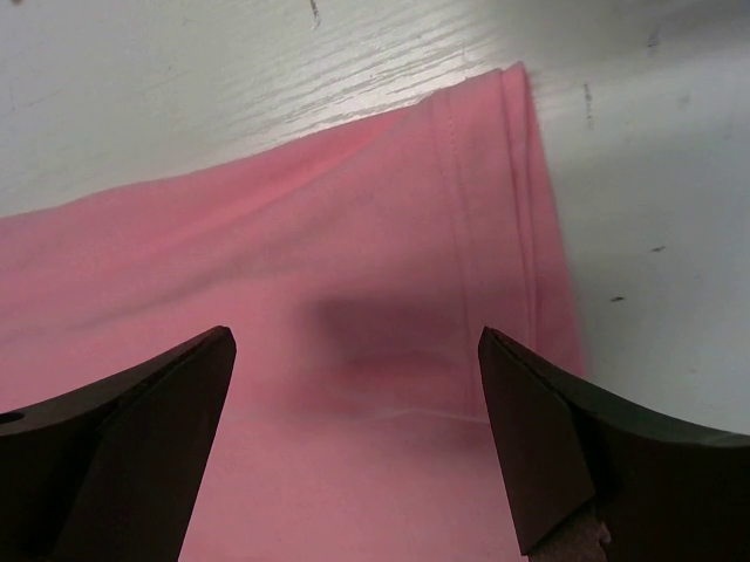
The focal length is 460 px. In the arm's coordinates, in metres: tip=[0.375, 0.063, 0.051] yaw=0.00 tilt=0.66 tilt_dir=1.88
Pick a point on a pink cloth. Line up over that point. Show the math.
Pink cloth: pixel (355, 251)
Going straight down, the gripper lands at: (383, 302)
Offset right in the picture ≈ -0.011 m
Offset up in the picture ≈ 0.021 m
Picture right, in the arm's axes = (cos(yaw), sin(yaw)) = (cos(0.00), sin(0.00)) = (1.000, 0.000)
Picture up, in the arm's axes = (-sin(yaw), cos(yaw)) = (0.000, 1.000)
Move = offset right × picture right + offset up × picture up = -0.011 × (1.000, 0.000) + 0.021 × (0.000, 1.000) = (-0.011, 0.021) m
New position = tip + move = (0.375, 0.063) + (-0.011, 0.021) = (0.364, 0.084) m
Distance to move = √((-0.011)² + 0.021²) = 0.024 m
Lined up to begin with (within 0.02 m)? 0.024 ≥ 0.02, so no
